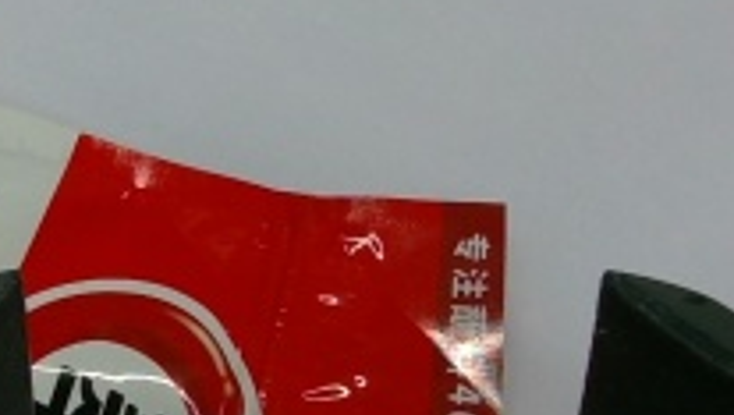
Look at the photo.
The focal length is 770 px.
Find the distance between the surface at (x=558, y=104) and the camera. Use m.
0.240
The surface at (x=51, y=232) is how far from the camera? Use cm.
15.6
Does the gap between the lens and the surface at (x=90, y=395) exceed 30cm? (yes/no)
no
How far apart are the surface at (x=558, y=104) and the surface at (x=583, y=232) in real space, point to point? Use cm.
4.7
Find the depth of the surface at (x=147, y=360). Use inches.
5.8
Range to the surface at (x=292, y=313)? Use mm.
161
